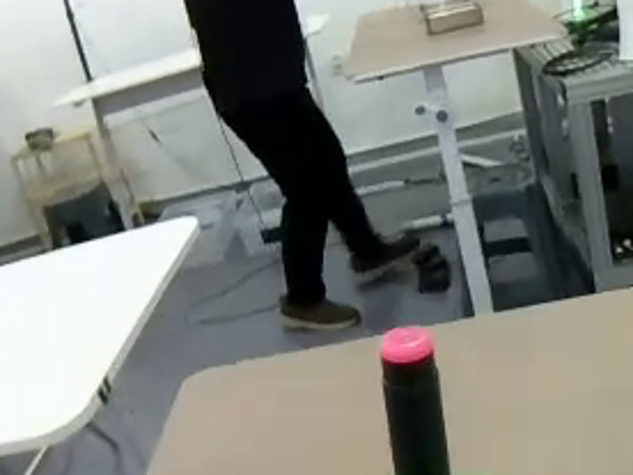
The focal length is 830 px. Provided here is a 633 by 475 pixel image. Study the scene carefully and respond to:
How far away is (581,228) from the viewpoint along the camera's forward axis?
8.193 feet

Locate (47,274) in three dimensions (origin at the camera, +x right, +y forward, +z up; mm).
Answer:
(-434, 1293, -53)

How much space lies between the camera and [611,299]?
29.95 inches

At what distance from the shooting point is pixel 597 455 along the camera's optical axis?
1.859 feet

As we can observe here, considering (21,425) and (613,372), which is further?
(21,425)

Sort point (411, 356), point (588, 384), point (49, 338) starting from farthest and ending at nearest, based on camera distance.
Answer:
1. point (49, 338)
2. point (588, 384)
3. point (411, 356)

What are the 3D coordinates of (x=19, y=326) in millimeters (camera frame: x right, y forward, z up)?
(-417, 1111, -117)

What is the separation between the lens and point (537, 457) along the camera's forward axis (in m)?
0.585

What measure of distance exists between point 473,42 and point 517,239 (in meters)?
0.877

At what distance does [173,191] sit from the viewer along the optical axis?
436.1cm

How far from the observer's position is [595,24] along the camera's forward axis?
8.714 feet

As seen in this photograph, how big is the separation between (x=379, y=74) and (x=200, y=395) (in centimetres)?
151.5

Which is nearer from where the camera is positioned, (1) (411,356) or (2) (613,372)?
(1) (411,356)

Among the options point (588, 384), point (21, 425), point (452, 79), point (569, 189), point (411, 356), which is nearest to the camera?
point (411, 356)

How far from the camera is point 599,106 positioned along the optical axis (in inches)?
103.66

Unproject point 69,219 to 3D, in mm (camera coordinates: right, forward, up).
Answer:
(-1201, 3940, 102)

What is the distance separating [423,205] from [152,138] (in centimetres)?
150.3

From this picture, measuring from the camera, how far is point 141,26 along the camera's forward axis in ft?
13.474

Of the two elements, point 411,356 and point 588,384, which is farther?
point 588,384

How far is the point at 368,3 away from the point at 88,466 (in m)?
2.588

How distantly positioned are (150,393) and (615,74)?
72.04 inches

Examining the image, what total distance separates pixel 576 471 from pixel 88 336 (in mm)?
653

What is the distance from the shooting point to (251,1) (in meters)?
2.305
